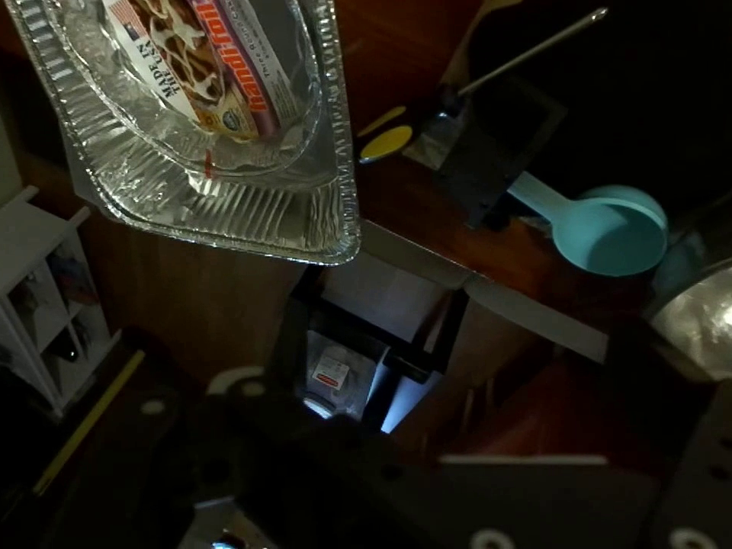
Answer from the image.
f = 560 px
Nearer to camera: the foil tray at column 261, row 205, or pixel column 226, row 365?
The foil tray at column 261, row 205 is closer.

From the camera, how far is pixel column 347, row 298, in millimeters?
About 2345 millimeters from the camera.

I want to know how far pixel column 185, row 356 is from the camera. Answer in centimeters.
Roughly 326.5 centimeters from the viewpoint.

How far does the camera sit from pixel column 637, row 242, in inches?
That's 14.8 inches.

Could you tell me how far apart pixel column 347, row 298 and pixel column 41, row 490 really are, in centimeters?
Approximately 225.4 centimeters.

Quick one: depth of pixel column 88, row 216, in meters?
It's 2.579 meters away.

